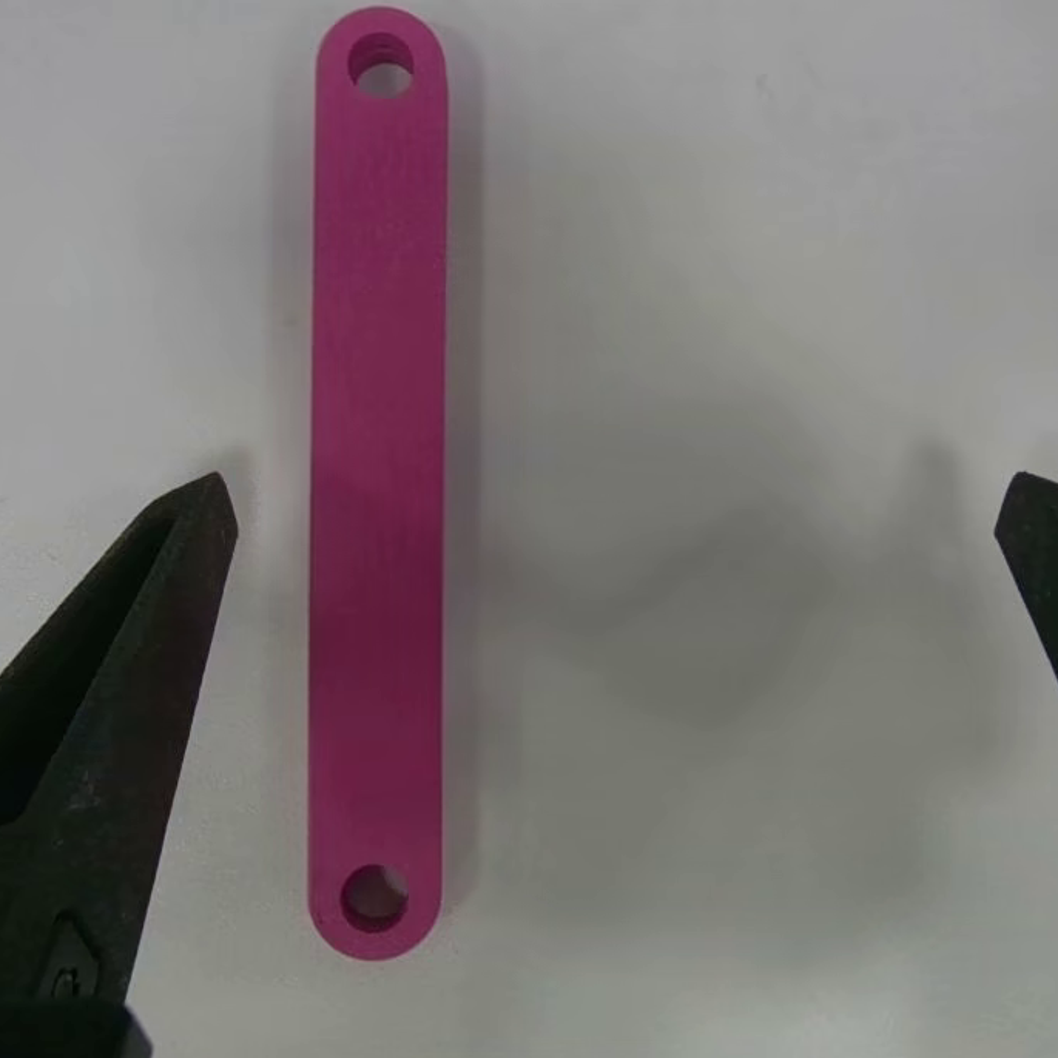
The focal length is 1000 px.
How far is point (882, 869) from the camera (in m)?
0.143
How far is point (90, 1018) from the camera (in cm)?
6.0
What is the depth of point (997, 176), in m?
0.150
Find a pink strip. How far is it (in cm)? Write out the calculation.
Position in the image: (381, 133)
Edge pixels: (311, 483), (442, 483)
Apparent size = 442 - 311 = 131 px
Real size ≈ 1.8 cm
Depth = focal length × real size / apparent size = 1000 × 1.8 / 131 = 13.7 cm
